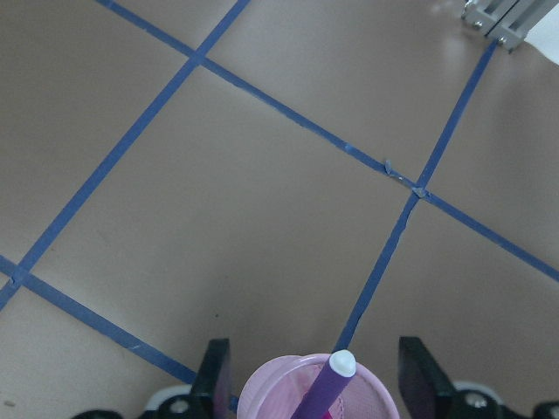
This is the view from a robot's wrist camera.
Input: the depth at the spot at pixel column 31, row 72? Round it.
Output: 35 centimetres
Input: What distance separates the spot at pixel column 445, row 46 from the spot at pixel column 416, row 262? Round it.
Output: 25 centimetres
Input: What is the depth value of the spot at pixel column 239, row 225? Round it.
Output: 35 centimetres
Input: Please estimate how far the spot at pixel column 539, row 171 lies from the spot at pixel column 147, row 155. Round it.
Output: 39 centimetres
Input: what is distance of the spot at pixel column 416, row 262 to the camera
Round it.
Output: 36 centimetres
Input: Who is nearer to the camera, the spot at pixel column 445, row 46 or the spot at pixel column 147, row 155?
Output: The spot at pixel column 147, row 155
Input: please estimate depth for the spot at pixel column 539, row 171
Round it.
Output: 42 centimetres
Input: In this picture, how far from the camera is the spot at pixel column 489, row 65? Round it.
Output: 45 centimetres
